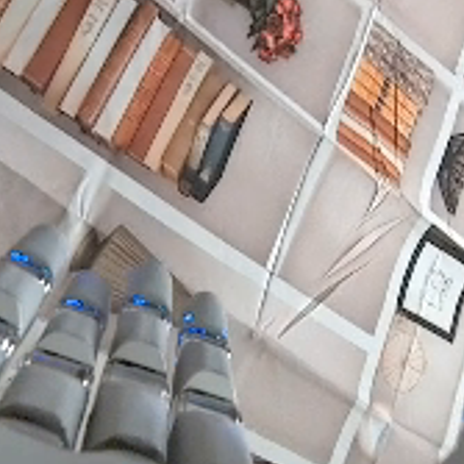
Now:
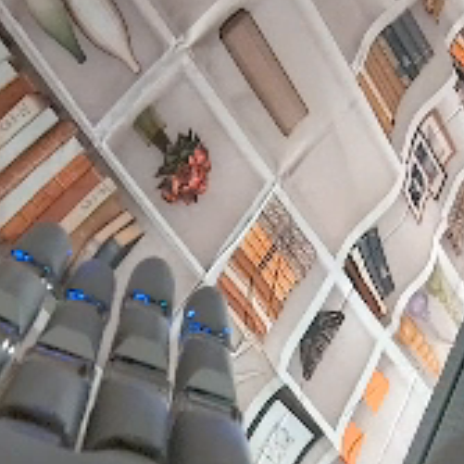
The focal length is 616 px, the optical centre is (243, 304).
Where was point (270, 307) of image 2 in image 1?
[398, 146]
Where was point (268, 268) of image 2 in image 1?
[386, 105]
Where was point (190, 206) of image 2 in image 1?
[290, 61]
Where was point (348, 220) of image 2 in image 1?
[461, 27]
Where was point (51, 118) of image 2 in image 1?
[129, 4]
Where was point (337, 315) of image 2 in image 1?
out of view
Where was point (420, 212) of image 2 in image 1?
out of view
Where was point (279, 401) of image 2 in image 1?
[429, 243]
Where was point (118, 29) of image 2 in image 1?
out of view
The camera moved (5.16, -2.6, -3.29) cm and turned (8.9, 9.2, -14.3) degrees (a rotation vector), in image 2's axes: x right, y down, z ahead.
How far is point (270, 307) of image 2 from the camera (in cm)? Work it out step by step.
Same point in image 1: (398, 146)
Lens distortion: small, but non-square pixels can throw off triangulation
Estimated depth ≈ 81.3 cm
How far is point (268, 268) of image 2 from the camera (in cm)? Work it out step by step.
Same point in image 1: (386, 105)
Lens distortion: small, but non-square pixels can throw off triangulation
Estimated depth ≈ 81.8 cm
